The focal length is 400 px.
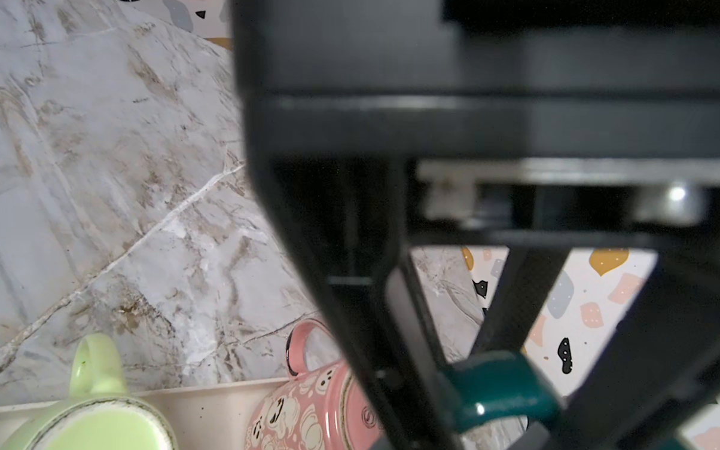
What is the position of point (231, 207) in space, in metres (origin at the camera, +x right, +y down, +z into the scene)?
(-0.126, -0.014, 0.403)

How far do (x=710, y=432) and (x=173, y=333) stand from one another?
0.54 m

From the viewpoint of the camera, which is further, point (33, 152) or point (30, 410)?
point (33, 152)

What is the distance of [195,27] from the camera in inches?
22.12

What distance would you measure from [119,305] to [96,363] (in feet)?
0.35

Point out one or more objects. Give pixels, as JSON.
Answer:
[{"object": "teal handle", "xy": [488, 386]}]

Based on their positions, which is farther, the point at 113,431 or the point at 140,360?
the point at 140,360

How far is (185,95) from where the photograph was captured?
44.1 centimetres

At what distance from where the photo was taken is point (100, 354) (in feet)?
0.68

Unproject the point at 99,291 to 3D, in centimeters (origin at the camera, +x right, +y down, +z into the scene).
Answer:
(-18.8, 4.7, 29.3)

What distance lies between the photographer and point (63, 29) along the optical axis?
0.39 metres

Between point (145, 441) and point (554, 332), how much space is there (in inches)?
20.32

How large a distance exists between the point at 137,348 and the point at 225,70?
0.33m

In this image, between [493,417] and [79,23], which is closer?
[493,417]

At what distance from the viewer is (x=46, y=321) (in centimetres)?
26.5

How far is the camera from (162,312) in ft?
1.02

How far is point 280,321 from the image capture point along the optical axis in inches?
14.61

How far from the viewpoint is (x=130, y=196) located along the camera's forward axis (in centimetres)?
34.5
